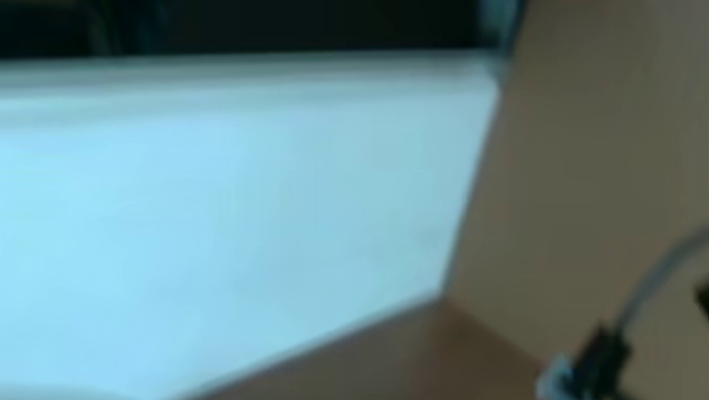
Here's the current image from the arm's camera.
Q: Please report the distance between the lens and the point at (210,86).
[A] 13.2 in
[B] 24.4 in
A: [B] 24.4 in
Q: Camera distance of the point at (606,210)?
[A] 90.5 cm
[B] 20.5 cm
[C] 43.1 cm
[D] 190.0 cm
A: [A] 90.5 cm
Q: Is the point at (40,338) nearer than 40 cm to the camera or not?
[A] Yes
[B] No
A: [B] No
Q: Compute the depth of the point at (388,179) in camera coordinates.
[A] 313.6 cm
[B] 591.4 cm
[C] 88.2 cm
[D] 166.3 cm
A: [C] 88.2 cm
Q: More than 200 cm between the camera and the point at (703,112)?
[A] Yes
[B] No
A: [B] No
